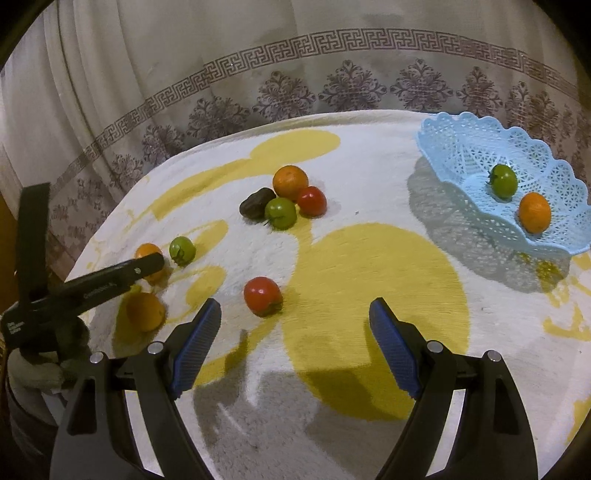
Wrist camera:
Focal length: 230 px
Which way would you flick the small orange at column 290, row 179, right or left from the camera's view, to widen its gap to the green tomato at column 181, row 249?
Right.
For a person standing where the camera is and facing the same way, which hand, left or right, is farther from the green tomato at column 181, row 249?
Right.
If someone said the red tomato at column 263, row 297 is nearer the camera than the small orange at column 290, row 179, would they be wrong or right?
Right.
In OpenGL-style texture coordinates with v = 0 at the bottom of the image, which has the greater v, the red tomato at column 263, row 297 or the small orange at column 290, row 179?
The small orange.
